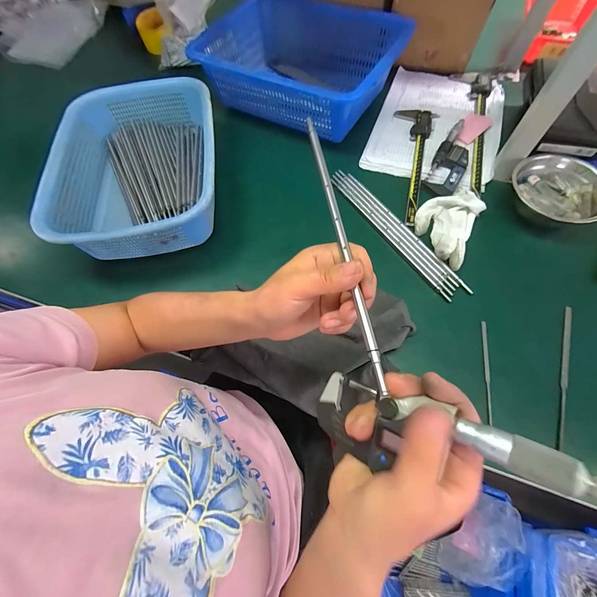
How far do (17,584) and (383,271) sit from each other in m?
0.427

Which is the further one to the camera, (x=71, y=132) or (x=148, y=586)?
(x=71, y=132)

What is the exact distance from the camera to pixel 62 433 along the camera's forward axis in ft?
0.578

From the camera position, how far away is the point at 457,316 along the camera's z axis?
1.251 feet

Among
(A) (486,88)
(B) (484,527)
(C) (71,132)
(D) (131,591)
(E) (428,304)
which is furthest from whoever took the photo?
(B) (484,527)

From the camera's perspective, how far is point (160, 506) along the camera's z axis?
18.6cm

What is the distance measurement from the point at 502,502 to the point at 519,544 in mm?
68

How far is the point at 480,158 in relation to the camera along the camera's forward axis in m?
0.487

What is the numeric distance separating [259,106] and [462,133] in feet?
1.238

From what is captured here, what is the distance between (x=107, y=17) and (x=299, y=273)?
0.925 m

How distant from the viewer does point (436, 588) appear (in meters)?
0.693

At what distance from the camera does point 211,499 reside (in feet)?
0.687

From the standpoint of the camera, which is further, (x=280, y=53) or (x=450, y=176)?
(x=280, y=53)

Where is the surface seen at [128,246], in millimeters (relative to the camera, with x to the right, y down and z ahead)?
(-242, -74, 405)

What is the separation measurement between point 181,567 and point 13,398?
0.146 m

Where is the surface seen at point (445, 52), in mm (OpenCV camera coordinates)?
(295, -495, 572)

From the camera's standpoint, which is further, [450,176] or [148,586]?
[450,176]

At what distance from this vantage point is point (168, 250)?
432 mm

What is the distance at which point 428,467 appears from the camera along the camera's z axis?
5.53 inches

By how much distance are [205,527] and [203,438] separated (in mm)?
66

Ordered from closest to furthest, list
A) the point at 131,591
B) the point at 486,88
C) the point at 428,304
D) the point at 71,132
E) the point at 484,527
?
the point at 131,591 → the point at 428,304 → the point at 71,132 → the point at 486,88 → the point at 484,527

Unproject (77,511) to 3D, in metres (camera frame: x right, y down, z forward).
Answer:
(-0.122, 0.118, 0.157)

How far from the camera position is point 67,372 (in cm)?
21.8
